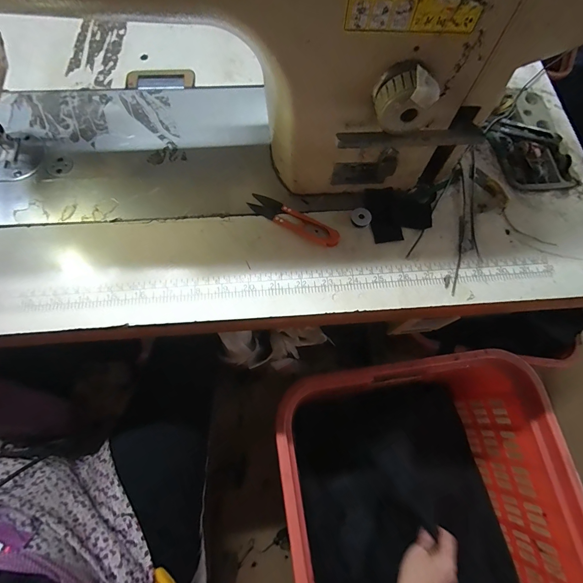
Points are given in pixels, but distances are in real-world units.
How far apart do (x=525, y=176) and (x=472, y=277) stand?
14.6 cm

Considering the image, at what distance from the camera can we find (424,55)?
218 mm

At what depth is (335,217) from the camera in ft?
1.108

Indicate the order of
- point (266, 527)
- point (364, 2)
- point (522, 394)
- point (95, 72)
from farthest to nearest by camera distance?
point (266, 527), point (522, 394), point (95, 72), point (364, 2)

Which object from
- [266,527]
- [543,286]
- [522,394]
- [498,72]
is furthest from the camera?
[266,527]

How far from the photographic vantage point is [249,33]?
20.4 centimetres

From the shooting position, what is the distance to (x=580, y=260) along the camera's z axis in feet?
1.086

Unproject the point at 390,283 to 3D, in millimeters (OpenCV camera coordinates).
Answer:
(96, -8, 316)

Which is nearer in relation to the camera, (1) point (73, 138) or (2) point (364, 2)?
(2) point (364, 2)

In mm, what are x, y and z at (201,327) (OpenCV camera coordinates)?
(-84, 33, 308)

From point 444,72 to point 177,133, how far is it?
27.2 cm

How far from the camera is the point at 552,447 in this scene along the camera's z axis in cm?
50.2

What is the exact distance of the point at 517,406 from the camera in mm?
546

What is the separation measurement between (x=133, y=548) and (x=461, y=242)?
0.481 m

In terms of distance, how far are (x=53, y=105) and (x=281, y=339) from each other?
40.4cm

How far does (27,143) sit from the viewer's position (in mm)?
359

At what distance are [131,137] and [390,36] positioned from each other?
0.286m

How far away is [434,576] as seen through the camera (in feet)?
1.401

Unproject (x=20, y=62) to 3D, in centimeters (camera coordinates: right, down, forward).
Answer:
(-34.9, -29.6, 42.8)

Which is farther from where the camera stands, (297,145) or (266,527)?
(266,527)

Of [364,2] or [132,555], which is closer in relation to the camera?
[364,2]

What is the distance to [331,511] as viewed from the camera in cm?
60.4

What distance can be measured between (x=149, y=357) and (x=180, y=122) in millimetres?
338
